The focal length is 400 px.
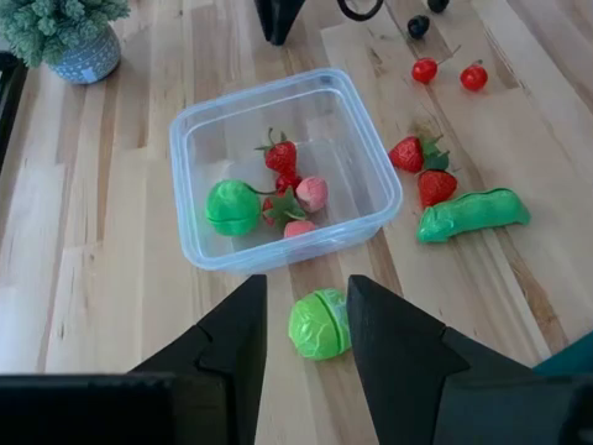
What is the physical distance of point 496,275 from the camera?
32.9cm

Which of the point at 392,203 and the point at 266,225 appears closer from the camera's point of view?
the point at 392,203

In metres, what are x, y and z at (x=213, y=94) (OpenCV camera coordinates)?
(-0.103, -0.156, 0.485)

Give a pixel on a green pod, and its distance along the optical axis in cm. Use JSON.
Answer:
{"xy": [473, 215], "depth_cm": 32.9}

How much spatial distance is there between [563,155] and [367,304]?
1.252 feet

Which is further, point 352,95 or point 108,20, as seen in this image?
point 108,20

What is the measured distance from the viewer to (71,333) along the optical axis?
0.349 m

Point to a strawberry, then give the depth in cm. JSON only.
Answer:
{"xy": [278, 156], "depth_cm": 37.0}

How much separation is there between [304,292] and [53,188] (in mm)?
314

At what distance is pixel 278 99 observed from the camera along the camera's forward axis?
386 millimetres

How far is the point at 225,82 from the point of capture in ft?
1.620

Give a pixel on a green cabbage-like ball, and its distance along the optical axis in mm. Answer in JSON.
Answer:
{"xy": [315, 324], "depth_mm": 292}

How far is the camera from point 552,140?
0.390m

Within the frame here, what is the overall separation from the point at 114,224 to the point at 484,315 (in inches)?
13.89

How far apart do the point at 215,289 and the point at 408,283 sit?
0.545 ft

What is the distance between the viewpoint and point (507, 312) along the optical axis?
0.313 metres

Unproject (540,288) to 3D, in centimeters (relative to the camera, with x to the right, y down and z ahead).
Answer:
(19.0, 5.2, 31.9)

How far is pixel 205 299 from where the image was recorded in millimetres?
350

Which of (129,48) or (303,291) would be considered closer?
(303,291)

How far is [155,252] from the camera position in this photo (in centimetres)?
38.1
